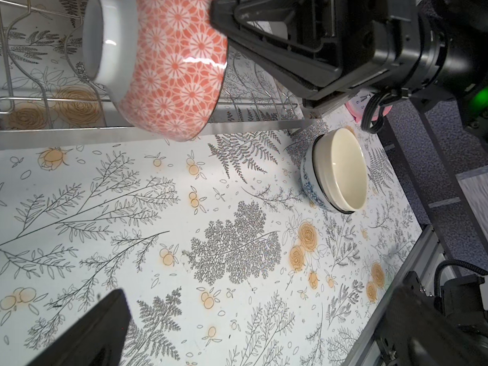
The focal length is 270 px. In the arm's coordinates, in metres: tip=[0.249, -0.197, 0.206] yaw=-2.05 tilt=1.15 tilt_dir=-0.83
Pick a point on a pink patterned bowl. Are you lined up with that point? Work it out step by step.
Pink patterned bowl: pixel (155, 48)
Where the gripper would land if lowered straight down: (116, 314)
Offset right in the picture ≈ -0.050 m (measured in the arm's xy plane; from this camera angle, the point appears right of the landing spot)
Offset up in the picture ≈ 0.110 m
Picture right, in the arm's axes = (cos(yaw), sin(yaw)) = (cos(-2.05), sin(-2.05)) = (-0.461, -0.887)
Picture up, in the arm's axes = (-sin(yaw), cos(yaw)) = (0.887, -0.461)
Move = offset right × picture right + offset up × picture up = -0.050 × (-0.461, -0.887) + 0.110 × (0.887, -0.461) = (0.121, -0.006) m
Target = tip + move = (0.249, -0.197) + (0.121, -0.006) = (0.370, -0.203) m
Length of the move = √(0.121² + (-0.006)²) = 0.121 m
Lined up (within 0.02 m)? 0.121 ≥ 0.02, so no
